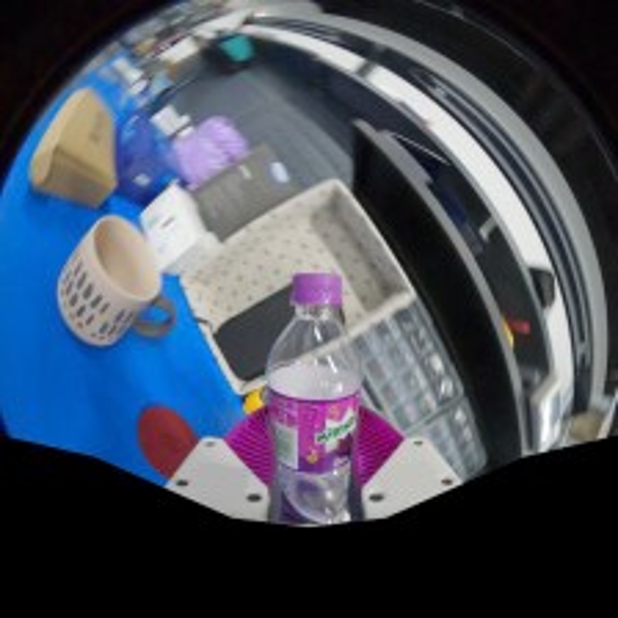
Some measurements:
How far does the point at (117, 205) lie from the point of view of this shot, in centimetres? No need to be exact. 28 cm
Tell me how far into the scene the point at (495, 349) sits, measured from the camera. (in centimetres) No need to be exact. 33 cm
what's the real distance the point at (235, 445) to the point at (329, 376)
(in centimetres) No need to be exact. 6 cm
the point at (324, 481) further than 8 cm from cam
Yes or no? Yes
